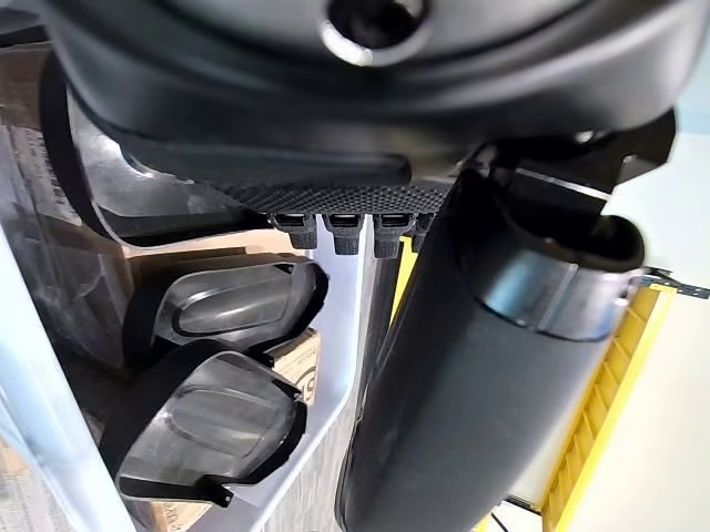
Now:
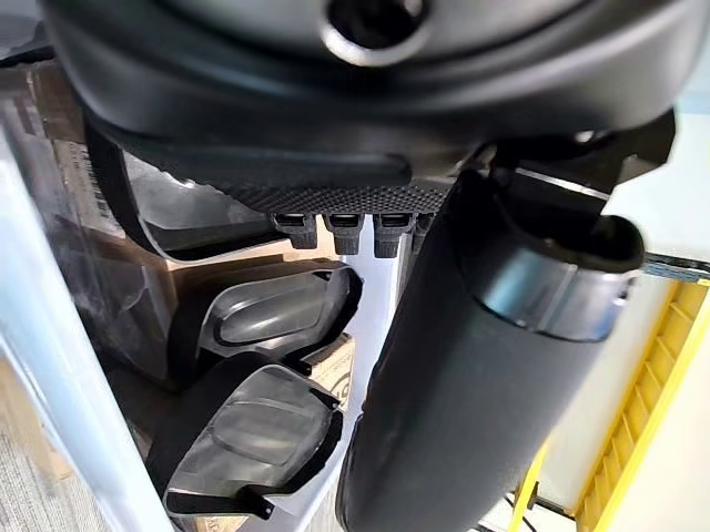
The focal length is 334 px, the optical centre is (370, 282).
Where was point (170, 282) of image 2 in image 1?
[126, 269]
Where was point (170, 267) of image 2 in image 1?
[126, 254]
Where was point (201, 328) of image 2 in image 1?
[156, 315]
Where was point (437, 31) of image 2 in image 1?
on the gripper
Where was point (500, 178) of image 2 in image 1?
on the gripper
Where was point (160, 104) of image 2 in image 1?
on the gripper
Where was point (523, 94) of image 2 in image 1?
on the gripper
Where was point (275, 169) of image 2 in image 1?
on the gripper
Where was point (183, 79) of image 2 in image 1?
on the gripper
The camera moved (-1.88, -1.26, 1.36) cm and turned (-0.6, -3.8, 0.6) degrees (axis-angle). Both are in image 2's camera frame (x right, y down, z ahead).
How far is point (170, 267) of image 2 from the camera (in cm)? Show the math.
In image 1: (126, 254)
Lens distortion: small
With the camera's turn undone = (126, 254) rotated by (0.6, 3.8, -0.6) degrees = (158, 254)
Disparity in y = 254 − 267 = -13 px
Pixels from centre = 254 − 282 = -28 px
Depth = (focal length × move down − pixels from centre × move ahead) / disparity = (334 × (-1.26) − (-28) × 1.36) / (-13) = (-420.84 − (-38.08)) / (-13) = -382.76 / (-13) = 29.4 cm
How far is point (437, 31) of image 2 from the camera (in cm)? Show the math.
In image 1: it moves with the camera, so can't triangulate
Estimated depth ≈ 4.1 cm
